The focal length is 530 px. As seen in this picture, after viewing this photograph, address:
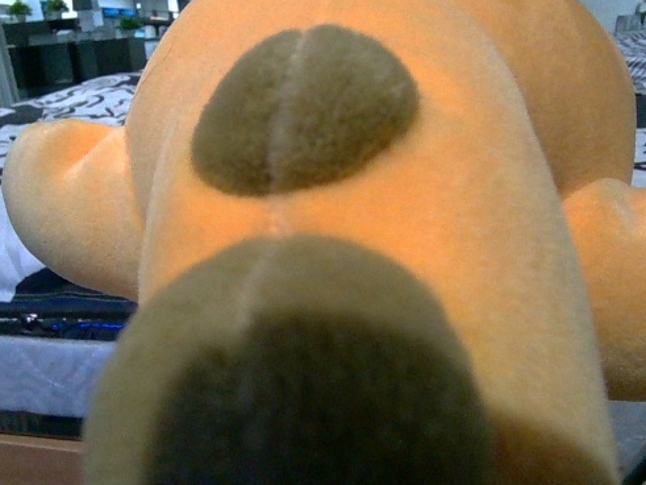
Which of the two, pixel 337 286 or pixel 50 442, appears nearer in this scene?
pixel 337 286

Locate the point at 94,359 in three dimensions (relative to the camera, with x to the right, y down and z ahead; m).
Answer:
(-0.136, 0.069, 0.302)

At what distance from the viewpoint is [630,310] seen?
0.311ft

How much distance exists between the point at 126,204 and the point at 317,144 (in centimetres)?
5.6

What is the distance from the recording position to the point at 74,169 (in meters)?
0.118

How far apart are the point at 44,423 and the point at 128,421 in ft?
1.070

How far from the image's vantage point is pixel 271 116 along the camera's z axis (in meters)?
0.068

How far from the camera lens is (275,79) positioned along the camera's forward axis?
69mm

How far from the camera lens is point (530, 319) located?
0.224 feet

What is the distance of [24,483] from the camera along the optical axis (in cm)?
34.0

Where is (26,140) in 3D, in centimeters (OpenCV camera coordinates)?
(-7.3, -2.5, 12.4)

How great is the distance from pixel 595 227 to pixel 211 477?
0.081 m

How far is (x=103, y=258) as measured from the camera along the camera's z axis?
0.371 feet

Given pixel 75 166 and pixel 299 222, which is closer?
pixel 299 222

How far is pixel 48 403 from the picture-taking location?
1.055 feet

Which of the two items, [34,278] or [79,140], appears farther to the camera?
[34,278]
